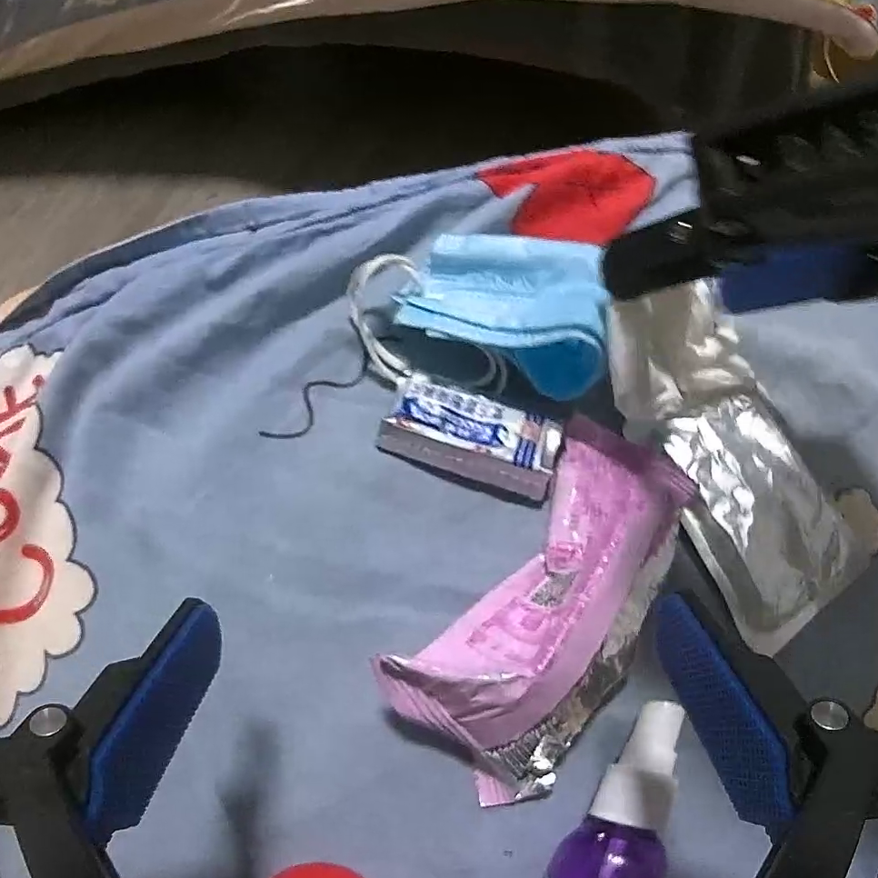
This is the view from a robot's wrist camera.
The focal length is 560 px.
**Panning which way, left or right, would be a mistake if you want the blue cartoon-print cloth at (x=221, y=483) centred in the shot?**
right

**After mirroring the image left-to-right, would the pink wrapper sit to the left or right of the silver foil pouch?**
right

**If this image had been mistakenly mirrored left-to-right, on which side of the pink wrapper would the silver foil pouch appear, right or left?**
left

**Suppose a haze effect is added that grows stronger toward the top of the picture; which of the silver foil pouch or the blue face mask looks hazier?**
the blue face mask

